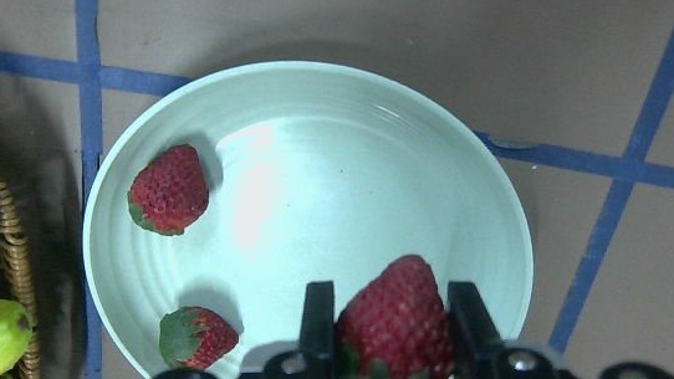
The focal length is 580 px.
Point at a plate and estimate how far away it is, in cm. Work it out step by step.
Location: (315, 175)
Opposite edges: (84, 249), (507, 180)
Apparent span = √((507 - 84)² + (249 - 180)²) = 429 px
True span ≈ 18.0 cm
Distance = focal length · true span / apparent span = 580 · 18.0 / 429 = 24.3 cm
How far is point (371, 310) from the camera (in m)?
0.13
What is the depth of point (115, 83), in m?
0.25
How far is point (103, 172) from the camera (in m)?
0.23
